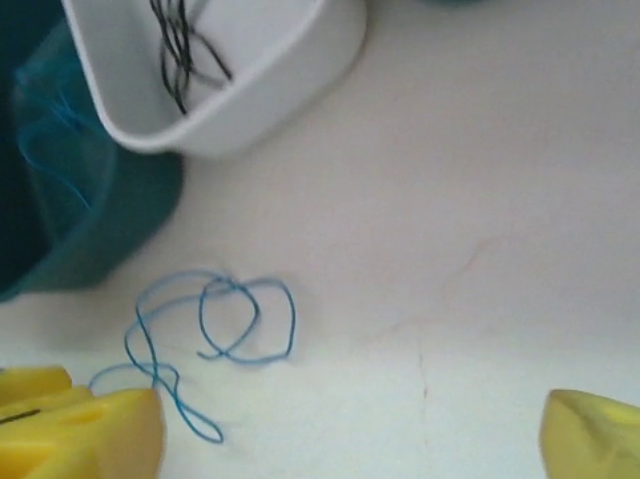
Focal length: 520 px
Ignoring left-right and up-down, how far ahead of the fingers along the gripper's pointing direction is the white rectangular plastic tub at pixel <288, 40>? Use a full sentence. Looking down the gripper's axis, the fingertips are behind the white rectangular plastic tub at pixel <288, 40> by 18.4 centimeters.
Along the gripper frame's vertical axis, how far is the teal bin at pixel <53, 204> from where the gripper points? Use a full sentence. The TCP, moving up or down in the gripper's own frame to center on the teal bin at pixel <53, 204>, needs to go 9.3 centimeters down.
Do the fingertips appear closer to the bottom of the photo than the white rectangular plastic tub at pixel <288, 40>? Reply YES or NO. YES.
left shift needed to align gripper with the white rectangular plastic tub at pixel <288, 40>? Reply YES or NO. YES
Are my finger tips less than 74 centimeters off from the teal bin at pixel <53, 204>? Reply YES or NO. YES
